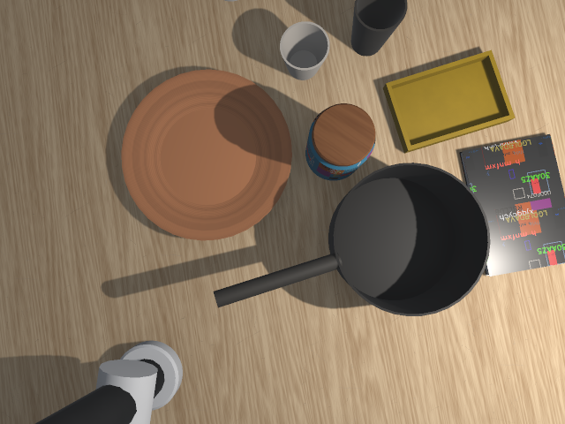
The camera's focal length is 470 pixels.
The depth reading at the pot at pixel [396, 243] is 73.4 cm.
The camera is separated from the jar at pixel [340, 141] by 60.6 cm.
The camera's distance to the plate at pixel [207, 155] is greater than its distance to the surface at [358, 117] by 13.7 cm.
